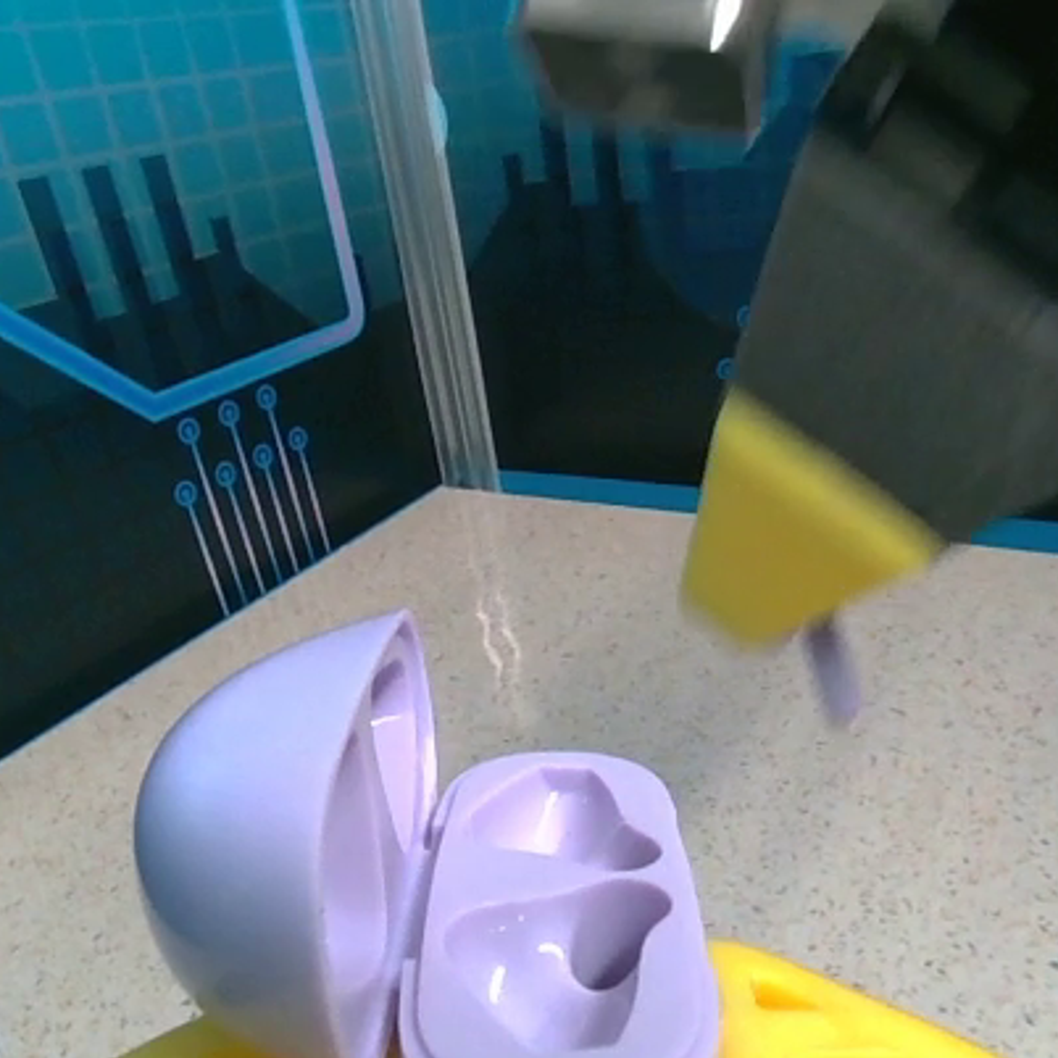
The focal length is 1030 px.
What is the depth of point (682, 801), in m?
0.478
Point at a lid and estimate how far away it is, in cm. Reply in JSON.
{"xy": [282, 809], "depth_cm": 5.8}
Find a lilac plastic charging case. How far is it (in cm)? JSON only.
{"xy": [525, 914], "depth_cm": 7.2}
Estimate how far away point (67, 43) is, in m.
0.592
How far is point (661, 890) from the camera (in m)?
0.073
